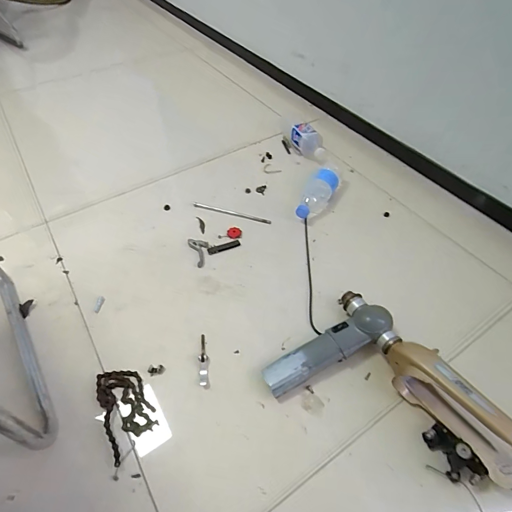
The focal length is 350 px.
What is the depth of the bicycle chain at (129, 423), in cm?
58.3
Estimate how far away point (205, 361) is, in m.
0.634
